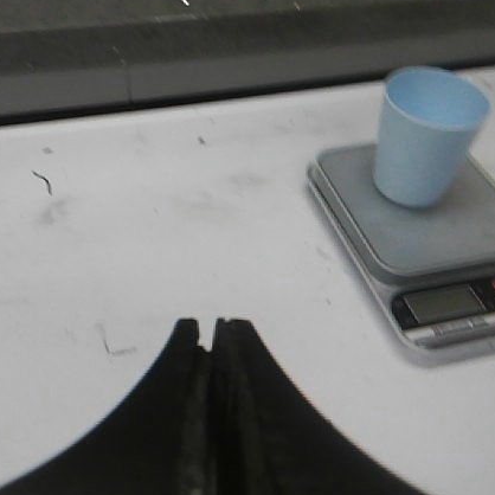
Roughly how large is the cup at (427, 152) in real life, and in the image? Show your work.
True size ≈ 10.6 cm
Opposite edges: (418, 207), (442, 69)
Size in the image = √((442 - 418)² + (207 - 69)²) = 140 px
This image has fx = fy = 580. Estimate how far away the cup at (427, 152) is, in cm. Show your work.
Depth = focal length × true size / size in the image = 580 × 10.6 / 140 = 43.9 cm
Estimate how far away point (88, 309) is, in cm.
42.1
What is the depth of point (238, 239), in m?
0.482
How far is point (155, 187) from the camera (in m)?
0.523
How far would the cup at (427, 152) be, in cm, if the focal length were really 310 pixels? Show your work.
Depth = focal length × true size / size in the image = 310 × 10.6 / 140 = 23.5 cm
